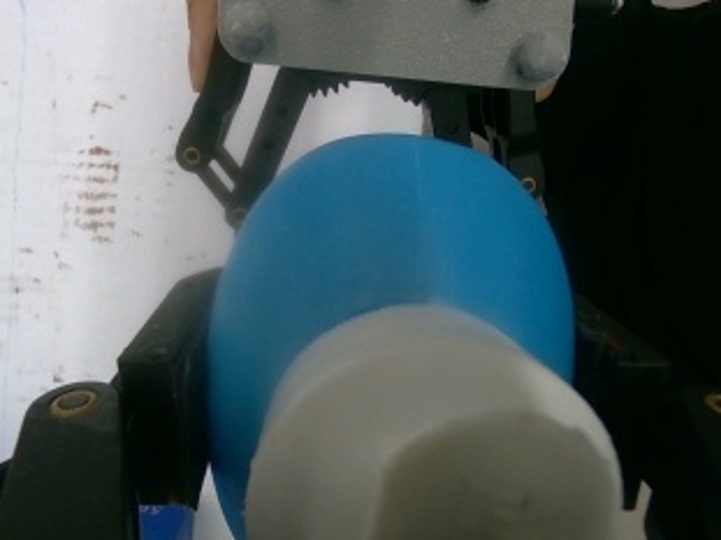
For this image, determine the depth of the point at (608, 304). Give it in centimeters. 46.6 centimeters
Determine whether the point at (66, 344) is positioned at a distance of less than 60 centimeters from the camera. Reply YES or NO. YES
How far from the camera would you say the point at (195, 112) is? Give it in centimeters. 13.7 centimeters
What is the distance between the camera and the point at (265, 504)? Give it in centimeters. 5.4 centimeters
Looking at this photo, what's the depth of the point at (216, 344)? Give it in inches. 3.1 inches
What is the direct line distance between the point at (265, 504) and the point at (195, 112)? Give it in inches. 4.5 inches
